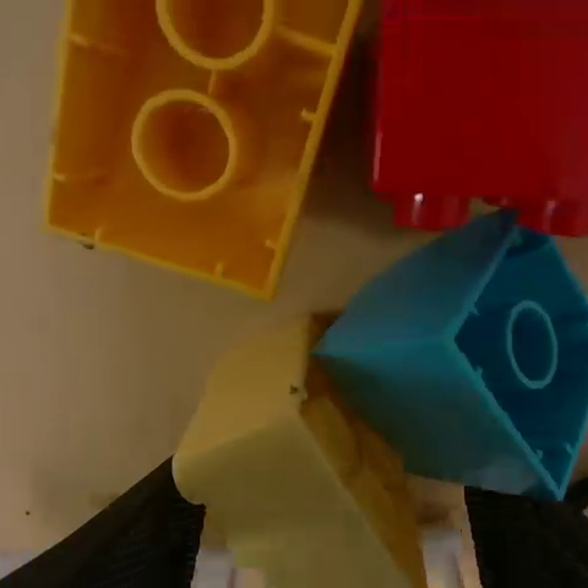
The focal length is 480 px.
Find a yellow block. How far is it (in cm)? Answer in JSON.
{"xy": [301, 489], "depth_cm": 6.4}
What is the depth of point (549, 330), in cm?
6.3
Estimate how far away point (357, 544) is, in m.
0.066
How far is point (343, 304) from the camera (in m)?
0.093
